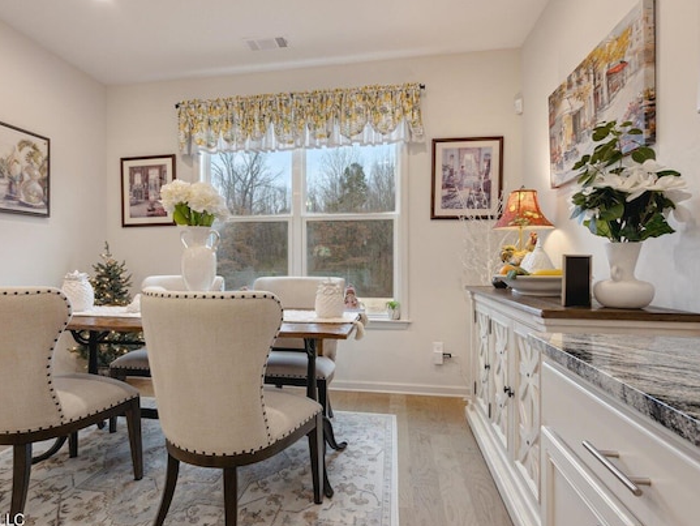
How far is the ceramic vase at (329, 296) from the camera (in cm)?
202.7
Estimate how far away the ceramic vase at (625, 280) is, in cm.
141.7
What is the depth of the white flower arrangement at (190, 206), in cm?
205.3
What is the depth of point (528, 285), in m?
1.88
